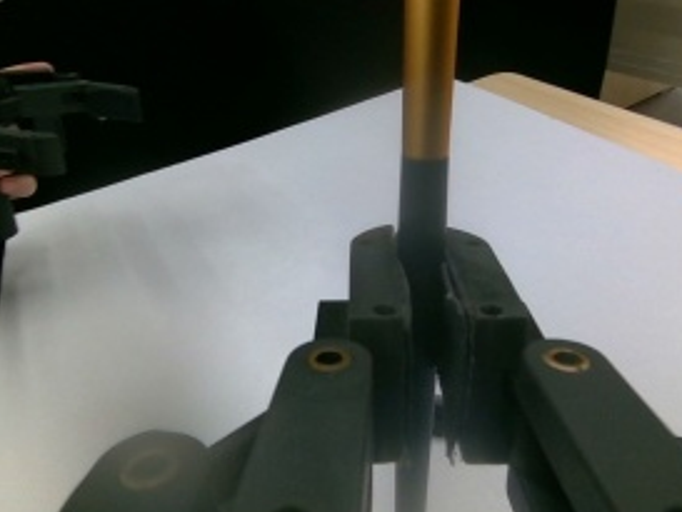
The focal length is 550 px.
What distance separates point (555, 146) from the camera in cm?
46.4

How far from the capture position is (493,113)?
538 mm

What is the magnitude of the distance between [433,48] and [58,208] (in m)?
0.543

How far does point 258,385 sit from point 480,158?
11.06 inches

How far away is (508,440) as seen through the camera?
79mm

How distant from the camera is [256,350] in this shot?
0.332m

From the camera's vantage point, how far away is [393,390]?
3.13 inches

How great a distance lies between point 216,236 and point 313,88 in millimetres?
550

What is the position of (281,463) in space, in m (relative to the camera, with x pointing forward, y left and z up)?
(0.054, 0.006, -0.020)

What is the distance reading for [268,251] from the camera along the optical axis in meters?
0.415

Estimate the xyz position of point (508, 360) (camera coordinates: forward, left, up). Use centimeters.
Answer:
(7.6, -2.4, -1.5)

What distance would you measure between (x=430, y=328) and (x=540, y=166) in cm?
38.8

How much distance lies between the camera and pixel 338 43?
2.966 ft

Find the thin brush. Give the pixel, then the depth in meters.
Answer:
[430,53], 0.079 meters

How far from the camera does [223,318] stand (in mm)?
361

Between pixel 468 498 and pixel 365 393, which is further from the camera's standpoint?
pixel 468 498

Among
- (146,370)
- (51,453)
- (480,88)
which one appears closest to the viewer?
(51,453)

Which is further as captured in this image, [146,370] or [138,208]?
[138,208]
